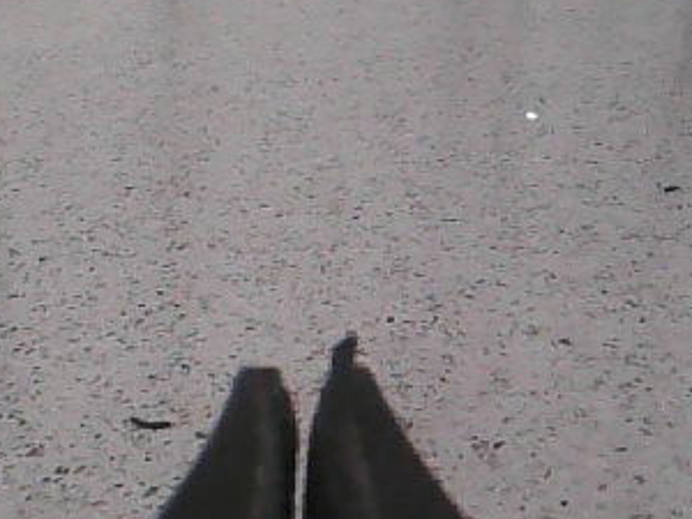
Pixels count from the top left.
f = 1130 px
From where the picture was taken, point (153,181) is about 15.4 inches away.
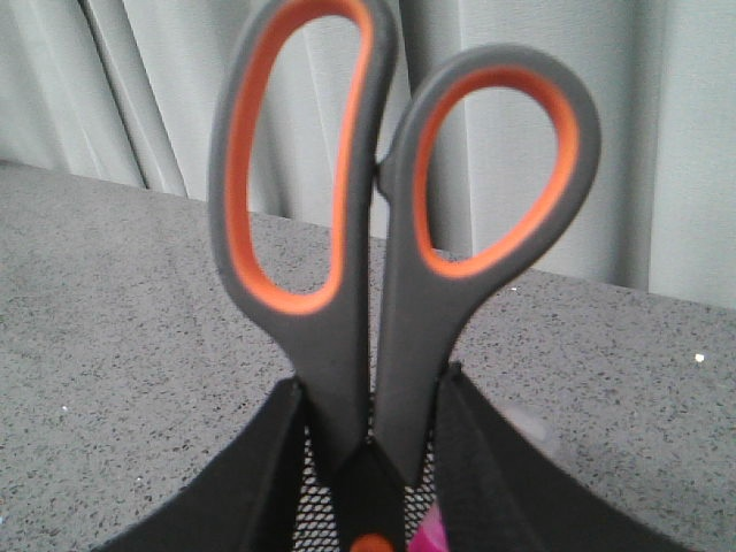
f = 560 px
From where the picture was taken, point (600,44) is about 12.4 inches away.
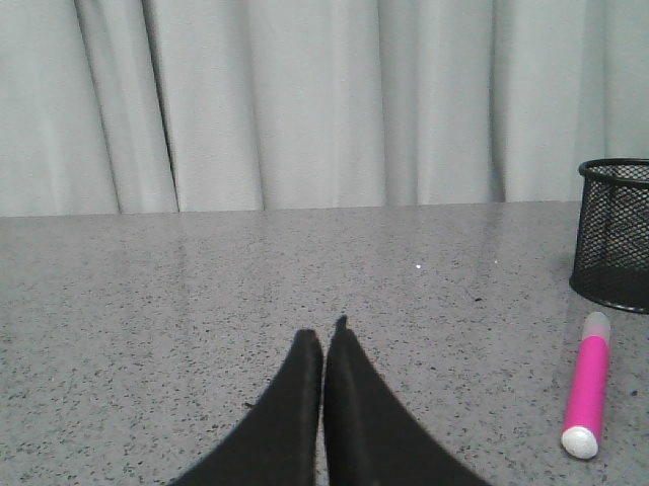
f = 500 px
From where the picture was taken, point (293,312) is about 14.6 inches away.
